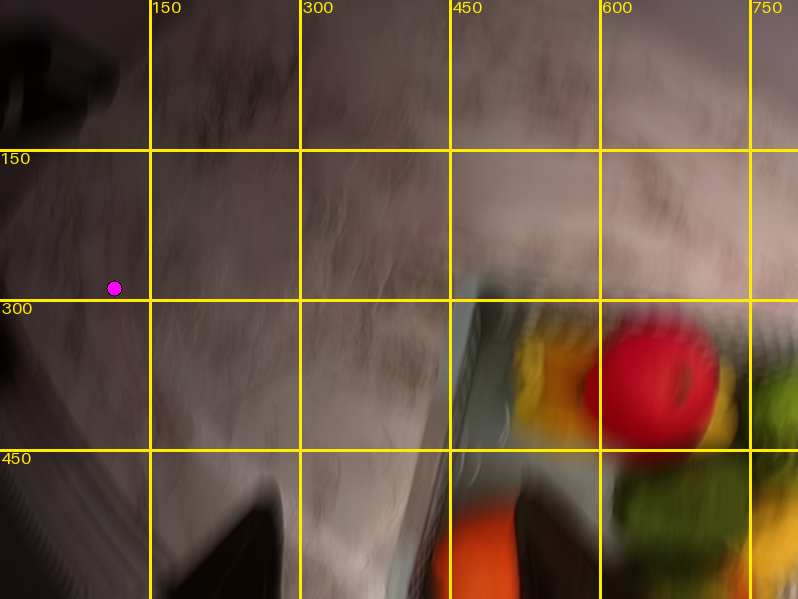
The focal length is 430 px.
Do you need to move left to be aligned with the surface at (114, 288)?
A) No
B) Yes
B

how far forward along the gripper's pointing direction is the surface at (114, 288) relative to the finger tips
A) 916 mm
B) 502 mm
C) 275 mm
C

